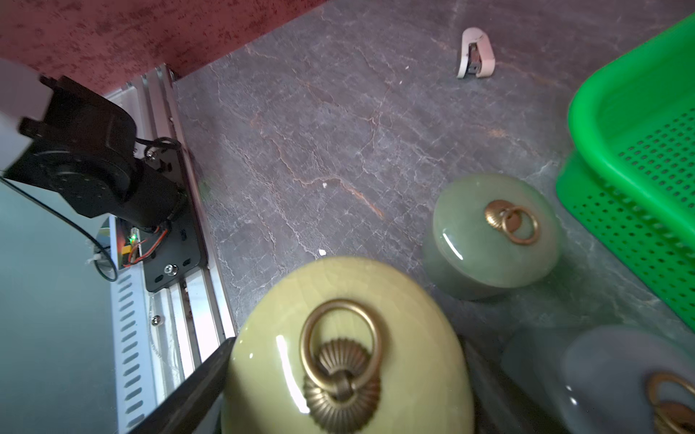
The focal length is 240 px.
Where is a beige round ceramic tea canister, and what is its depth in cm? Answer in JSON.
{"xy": [346, 359], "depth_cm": 6.9}
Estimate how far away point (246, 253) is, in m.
0.290
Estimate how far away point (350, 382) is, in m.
0.065
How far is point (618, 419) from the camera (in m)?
0.118
